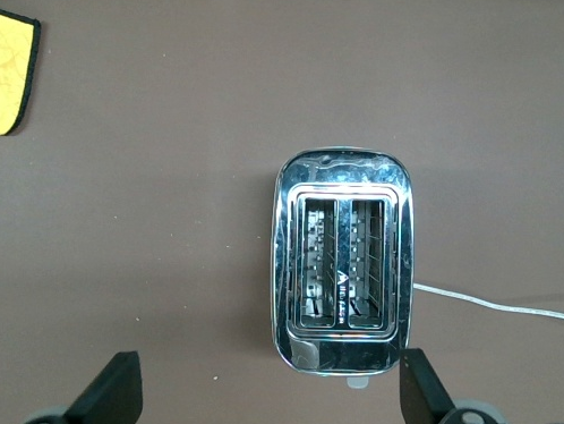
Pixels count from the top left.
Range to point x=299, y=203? 48.2cm from the camera.
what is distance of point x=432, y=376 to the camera Roughly 12.8cm from the viewpoint.
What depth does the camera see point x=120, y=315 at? I'd estimate 66.8cm.
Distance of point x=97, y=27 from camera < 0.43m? No.
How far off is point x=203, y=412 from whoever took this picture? I'd say 66.6cm.
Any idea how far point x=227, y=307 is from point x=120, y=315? Estimated: 16.0cm.
